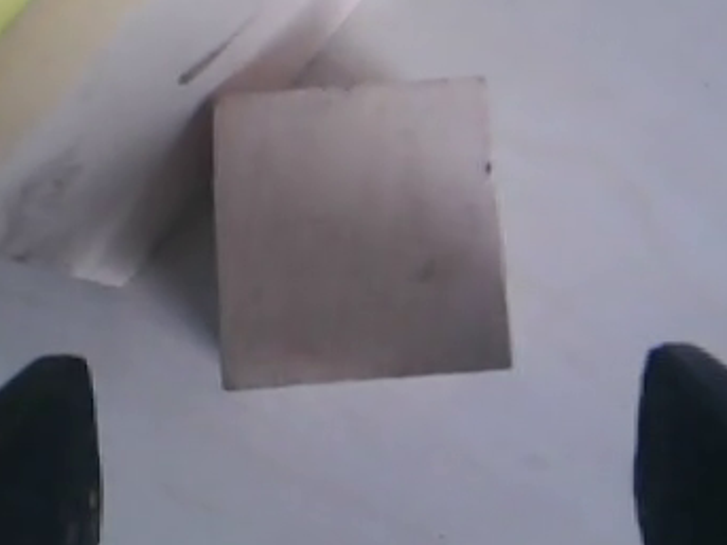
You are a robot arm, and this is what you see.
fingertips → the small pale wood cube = 2.7 centimetres.
